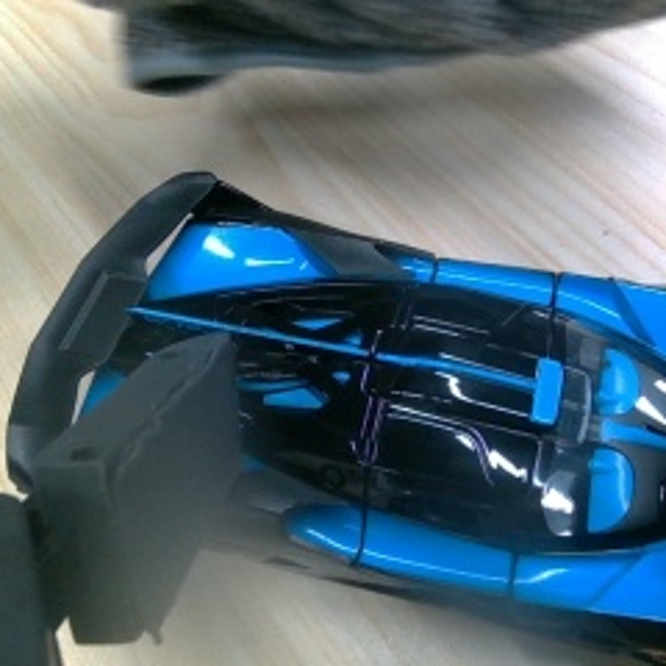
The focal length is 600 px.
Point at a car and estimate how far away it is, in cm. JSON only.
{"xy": [475, 398], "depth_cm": 9.6}
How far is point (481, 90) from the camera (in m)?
0.183
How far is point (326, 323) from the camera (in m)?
0.106
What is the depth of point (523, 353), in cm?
10.0
